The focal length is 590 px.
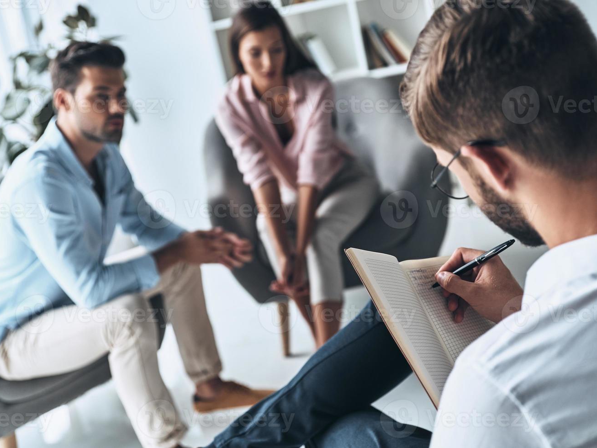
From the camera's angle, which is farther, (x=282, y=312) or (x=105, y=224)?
(x=282, y=312)

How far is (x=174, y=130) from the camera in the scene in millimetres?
2653

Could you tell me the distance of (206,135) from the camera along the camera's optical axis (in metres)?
2.08

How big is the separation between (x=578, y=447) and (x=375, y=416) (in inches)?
13.7

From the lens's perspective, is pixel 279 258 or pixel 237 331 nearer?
pixel 279 258

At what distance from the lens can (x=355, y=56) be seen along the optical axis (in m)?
2.71

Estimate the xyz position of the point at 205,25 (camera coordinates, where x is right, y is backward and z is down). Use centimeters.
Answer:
(-39, -253, -85)

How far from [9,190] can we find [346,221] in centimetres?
99

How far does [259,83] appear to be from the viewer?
2020mm

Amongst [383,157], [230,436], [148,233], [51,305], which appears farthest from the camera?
[383,157]

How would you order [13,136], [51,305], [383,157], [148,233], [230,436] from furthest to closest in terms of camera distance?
1. [13,136]
2. [383,157]
3. [148,233]
4. [51,305]
5. [230,436]

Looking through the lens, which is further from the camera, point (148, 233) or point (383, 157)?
point (383, 157)

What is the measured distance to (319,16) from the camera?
2.66 metres

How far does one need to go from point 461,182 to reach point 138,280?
3.33 ft

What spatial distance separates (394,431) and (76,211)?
1.01 metres

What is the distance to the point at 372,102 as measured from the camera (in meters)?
2.15

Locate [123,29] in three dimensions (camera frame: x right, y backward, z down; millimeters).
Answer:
(-749, -2545, -835)

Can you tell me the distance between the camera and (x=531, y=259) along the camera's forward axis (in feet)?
7.01

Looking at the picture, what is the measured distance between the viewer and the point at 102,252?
1.58 metres

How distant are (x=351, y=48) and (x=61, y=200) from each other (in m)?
1.71

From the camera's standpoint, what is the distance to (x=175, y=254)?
5.23ft

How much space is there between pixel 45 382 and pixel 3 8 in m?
1.83

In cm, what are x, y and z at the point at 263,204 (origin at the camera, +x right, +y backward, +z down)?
(-12, -195, -6)
